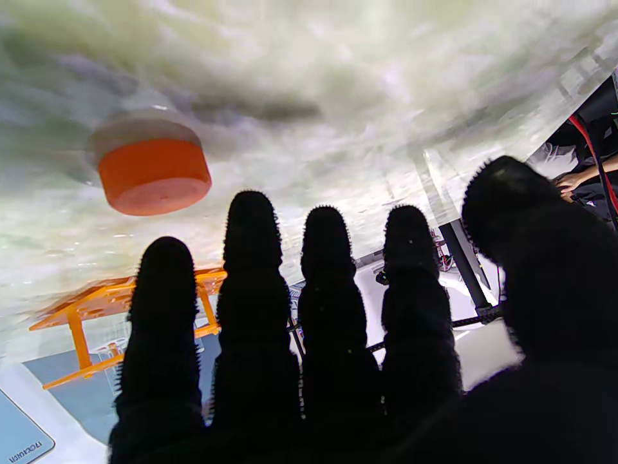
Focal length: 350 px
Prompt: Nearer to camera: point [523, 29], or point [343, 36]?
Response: point [343, 36]

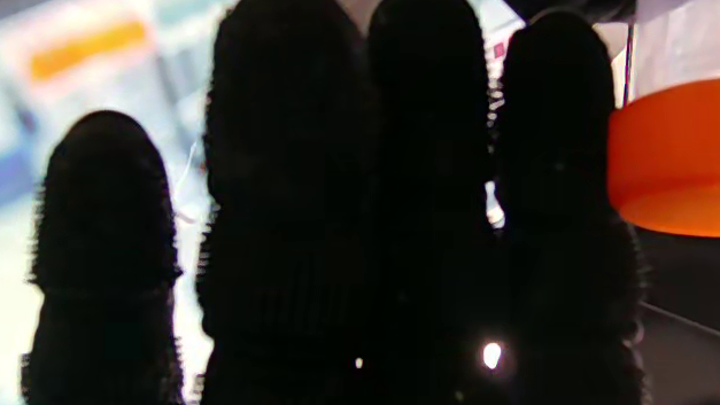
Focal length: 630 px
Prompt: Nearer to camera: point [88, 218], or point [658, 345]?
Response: point [88, 218]

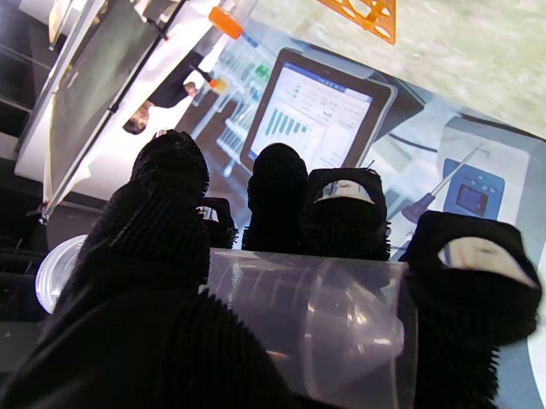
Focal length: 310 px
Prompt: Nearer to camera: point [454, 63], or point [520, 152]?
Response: point [454, 63]

